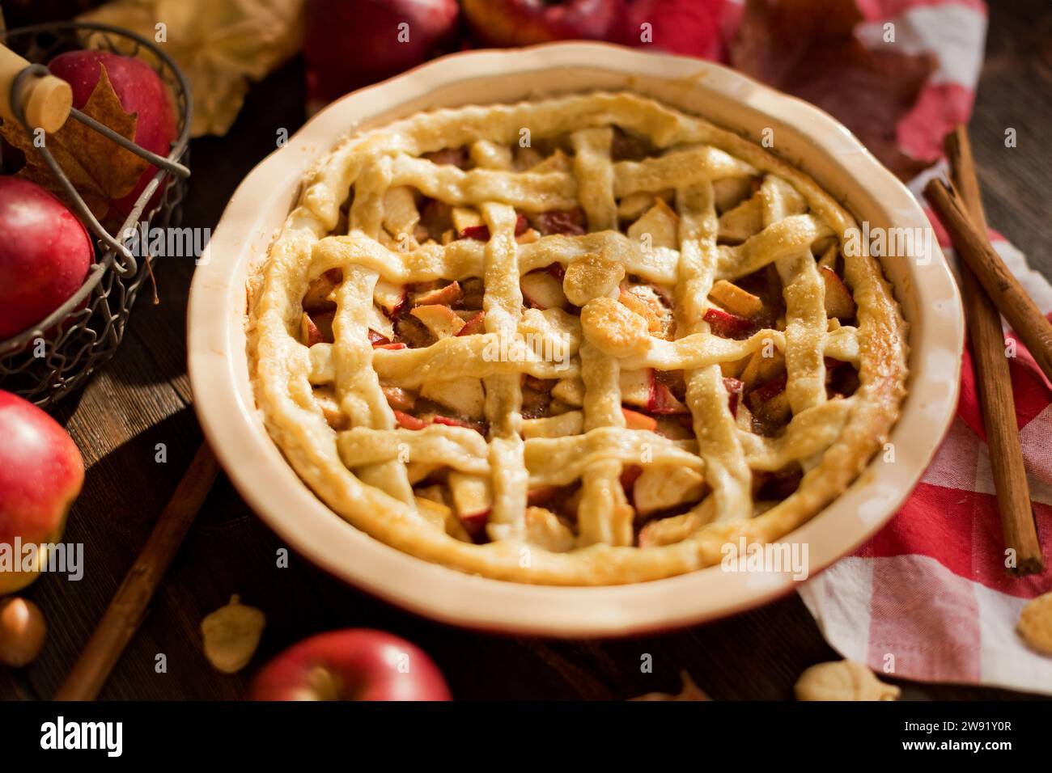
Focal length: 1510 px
Input: Check whether the golden brown crust at <590, 345> measures more than 47 centimetres from side to side.
Output: no
Input: At what distance from the camera does the golden brown crust at <590, 345> appear? Use cm. No need to be exact.
Output: 55
